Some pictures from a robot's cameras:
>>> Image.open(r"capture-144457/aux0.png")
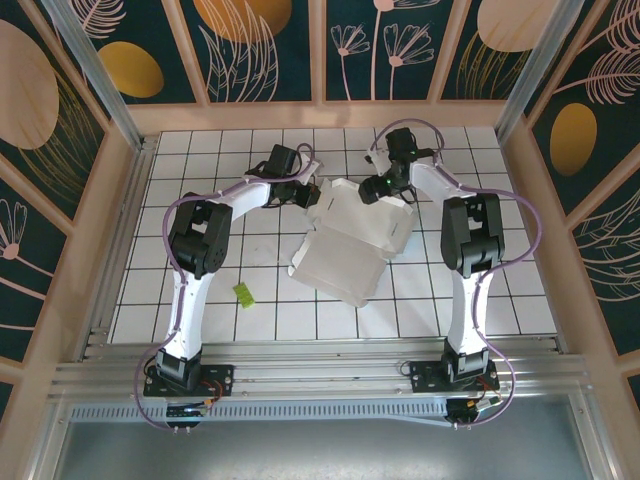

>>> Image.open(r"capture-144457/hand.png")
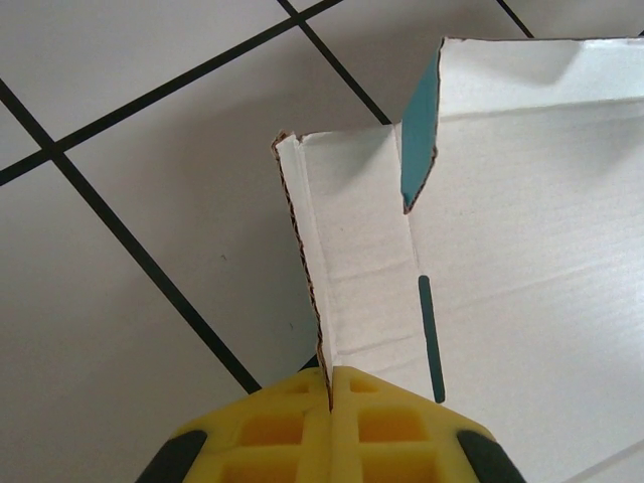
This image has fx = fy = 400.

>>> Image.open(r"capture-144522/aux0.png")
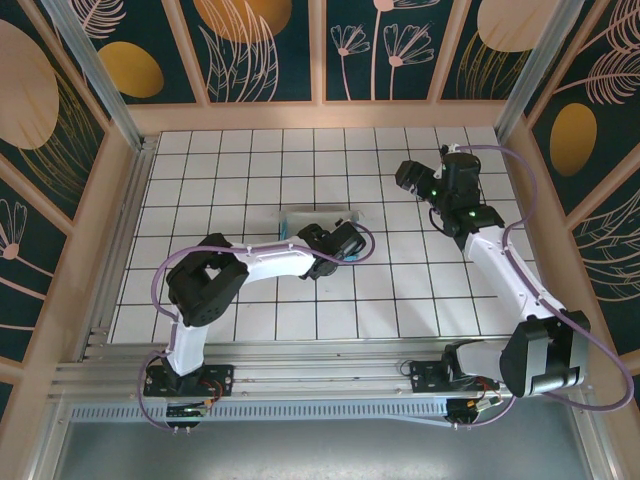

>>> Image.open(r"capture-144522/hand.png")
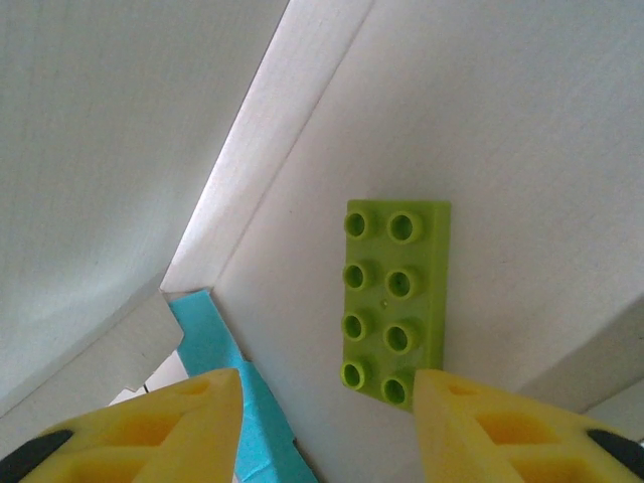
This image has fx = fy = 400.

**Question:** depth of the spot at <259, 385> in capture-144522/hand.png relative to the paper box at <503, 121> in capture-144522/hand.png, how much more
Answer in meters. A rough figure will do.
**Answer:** About 0.07 meters.

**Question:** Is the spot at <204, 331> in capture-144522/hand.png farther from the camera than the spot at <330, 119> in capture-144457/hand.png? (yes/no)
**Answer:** Yes.

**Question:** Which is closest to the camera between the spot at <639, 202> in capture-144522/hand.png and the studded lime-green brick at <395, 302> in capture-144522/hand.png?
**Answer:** The spot at <639, 202> in capture-144522/hand.png.

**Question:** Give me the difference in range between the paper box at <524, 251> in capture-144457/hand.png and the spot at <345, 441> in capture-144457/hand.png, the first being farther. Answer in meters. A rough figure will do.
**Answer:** About 0.09 meters.

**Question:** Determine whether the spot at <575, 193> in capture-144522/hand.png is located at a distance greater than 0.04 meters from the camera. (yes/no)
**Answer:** Yes.

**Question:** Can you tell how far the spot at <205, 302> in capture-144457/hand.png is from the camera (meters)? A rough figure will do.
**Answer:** About 0.12 meters.

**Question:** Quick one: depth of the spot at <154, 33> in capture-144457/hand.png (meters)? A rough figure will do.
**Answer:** About 0.14 meters.

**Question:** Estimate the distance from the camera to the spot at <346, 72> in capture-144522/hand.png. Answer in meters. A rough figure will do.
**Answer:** About 0.14 meters.

